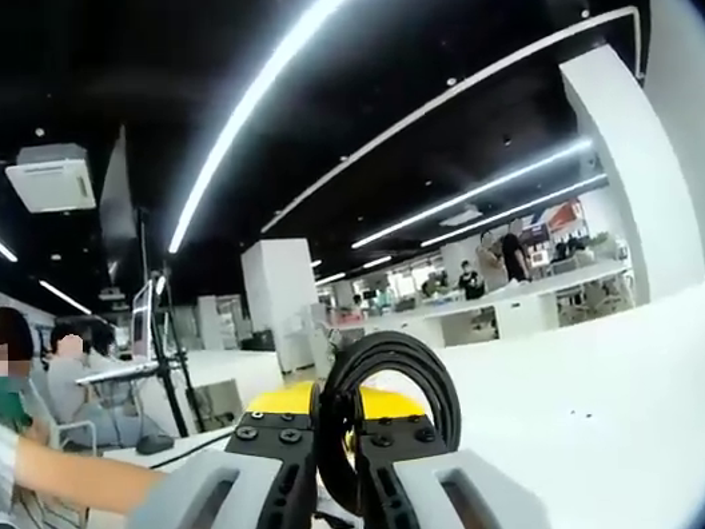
- Is the spot at (381, 63) nearer to the point the photo was taken from than the spot at (247, 39)?
= No
- What's the camera depth reading for the spot at (190, 142)? (Unit: meters) Digits only.
= 2.30
- Is the spot at (540, 360) further away from the camera than the spot at (246, 170)?
= No
- I want to know how far the spot at (423, 76) is from the camera. (Unit: meters) Digits only.
= 2.10
